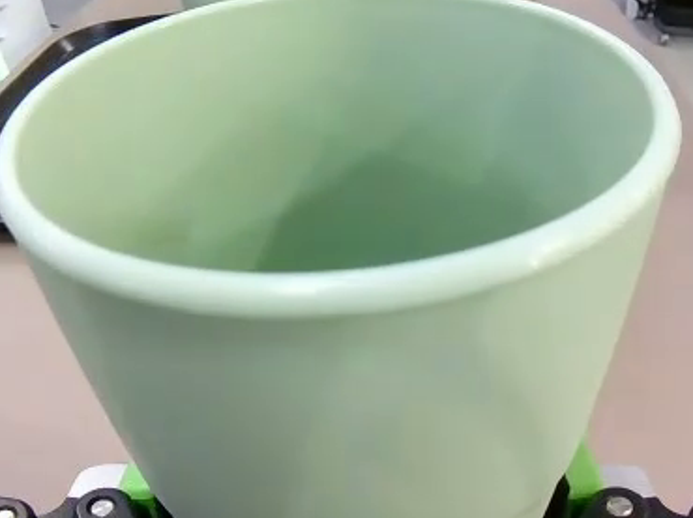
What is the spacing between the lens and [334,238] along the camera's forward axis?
0.438 feet

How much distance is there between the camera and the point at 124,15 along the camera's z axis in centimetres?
67.5

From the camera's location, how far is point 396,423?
63 millimetres

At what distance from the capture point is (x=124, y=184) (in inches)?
4.07

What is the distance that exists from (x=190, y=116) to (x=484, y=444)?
73 mm

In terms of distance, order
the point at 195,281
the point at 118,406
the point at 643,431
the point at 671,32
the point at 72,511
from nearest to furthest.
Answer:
the point at 195,281 < the point at 118,406 < the point at 72,511 < the point at 643,431 < the point at 671,32

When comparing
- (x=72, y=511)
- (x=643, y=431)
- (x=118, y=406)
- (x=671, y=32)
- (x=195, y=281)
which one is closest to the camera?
(x=195, y=281)

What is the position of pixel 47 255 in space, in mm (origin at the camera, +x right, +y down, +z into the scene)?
(-28, 0, 59)

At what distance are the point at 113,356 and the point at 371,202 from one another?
0.242ft

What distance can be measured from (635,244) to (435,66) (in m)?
0.060

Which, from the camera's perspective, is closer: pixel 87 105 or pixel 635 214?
pixel 635 214

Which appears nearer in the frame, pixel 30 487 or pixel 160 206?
pixel 160 206

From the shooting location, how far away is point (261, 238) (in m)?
0.130

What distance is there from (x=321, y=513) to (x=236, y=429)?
0.058 ft

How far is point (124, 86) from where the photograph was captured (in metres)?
0.099

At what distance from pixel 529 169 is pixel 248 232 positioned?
0.177 feet

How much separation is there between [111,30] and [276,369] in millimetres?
652

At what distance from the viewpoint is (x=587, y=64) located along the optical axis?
90 mm

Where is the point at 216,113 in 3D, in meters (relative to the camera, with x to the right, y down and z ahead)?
(-0.023, -0.025, 0.113)

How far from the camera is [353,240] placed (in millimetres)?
134

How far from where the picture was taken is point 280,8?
110mm

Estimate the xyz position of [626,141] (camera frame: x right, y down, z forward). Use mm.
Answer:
(37, -15, 82)

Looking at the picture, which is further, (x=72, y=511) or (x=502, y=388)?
(x=72, y=511)
